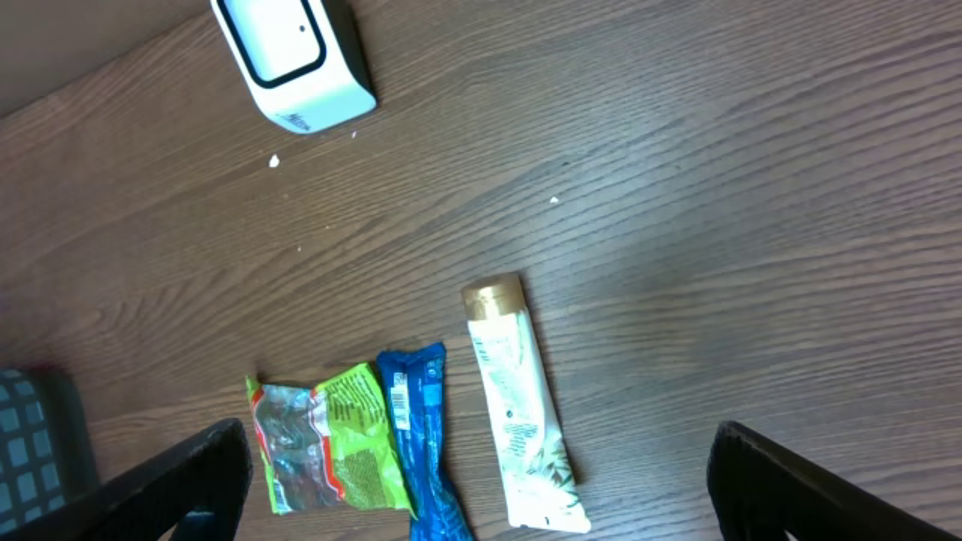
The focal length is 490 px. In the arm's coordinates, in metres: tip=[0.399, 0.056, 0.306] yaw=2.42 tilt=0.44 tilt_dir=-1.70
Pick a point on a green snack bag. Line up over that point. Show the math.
Green snack bag: pixel (322, 427)
Going straight down, the gripper lands at: (578, 286)
Error right in the picture: about -0.234 m
Error up in the picture: about -0.141 m
Picture right, in the arm's axes = (cos(yaw), sin(yaw)) = (cos(2.42), sin(2.42)) = (-0.751, 0.661)
Picture up, in the arm's axes = (-sin(yaw), cos(yaw)) = (-0.661, -0.751)
Move = error right * picture right + error up * picture up = -0.234 * (-0.751, 0.661) + (-0.141) * (-0.661, -0.751) = (0.269, -0.049) m
Target = tip + move = (0.399, 0.056) + (0.269, -0.049) = (0.668, 0.007) m
Length of the move = sqrt(0.269^2 + (-0.049)^2) = 0.273 m
Lined up to begin with (within 0.02 m)? 0.273 >= 0.02, so no
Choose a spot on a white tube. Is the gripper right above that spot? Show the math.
White tube: pixel (546, 508)
Going straight down, the gripper lands at: (578, 286)
Error right in the picture: about -0.019 m
Error up in the picture: about -0.174 m
Picture right, in the arm's axes = (cos(yaw), sin(yaw)) = (cos(2.42), sin(2.42)) = (-0.751, 0.661)
Picture up, in the arm's axes = (-sin(yaw), cos(yaw)) = (-0.661, -0.751)
Move = error right * picture right + error up * picture up = -0.019 * (-0.751, 0.661) + (-0.174) * (-0.661, -0.751) = (0.129, 0.118) m
Target = tip + move = (0.399, 0.056) + (0.129, 0.118) = (0.528, 0.174) m
Length of the move = sqrt(0.129^2 + 0.118^2) = 0.175 m
Lined up (within 0.02 m)? 0.175 >= 0.02, so no
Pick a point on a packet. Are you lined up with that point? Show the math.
Packet: pixel (412, 370)
Going straight down, the gripper lands at: (578, 286)
Error right in the picture: about -0.142 m
Error up in the picture: about -0.079 m
Picture right, in the arm's axes = (cos(yaw), sin(yaw)) = (cos(2.42), sin(2.42)) = (-0.751, 0.661)
Picture up, in the arm's axes = (-sin(yaw), cos(yaw)) = (-0.661, -0.751)
Move = error right * picture right + error up * picture up = -0.142 * (-0.751, 0.661) + (-0.079) * (-0.661, -0.751) = (0.159, -0.035) m
Target = tip + move = (0.399, 0.056) + (0.159, -0.035) = (0.558, 0.021) m
Length of the move = sqrt(0.159^2 + (-0.035)^2) = 0.163 m
Lined up (within 0.02 m)? 0.163 >= 0.02, so no
